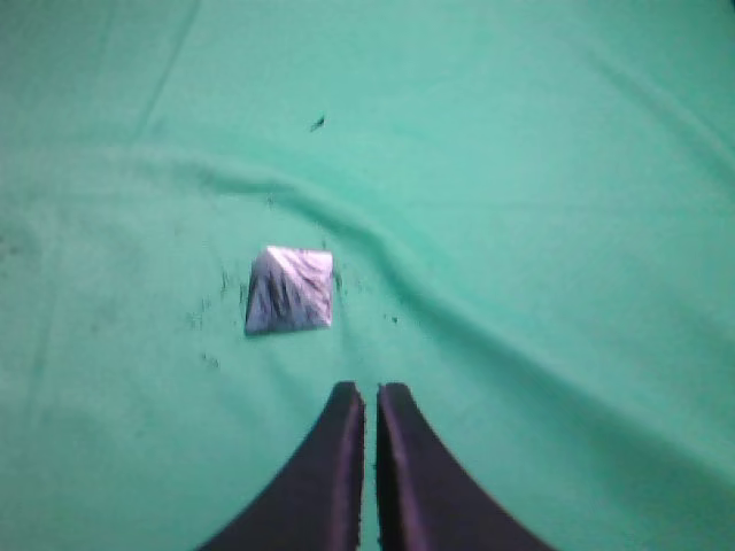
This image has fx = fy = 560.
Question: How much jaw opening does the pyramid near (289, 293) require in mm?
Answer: 56

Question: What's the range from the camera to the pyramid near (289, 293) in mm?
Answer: 370

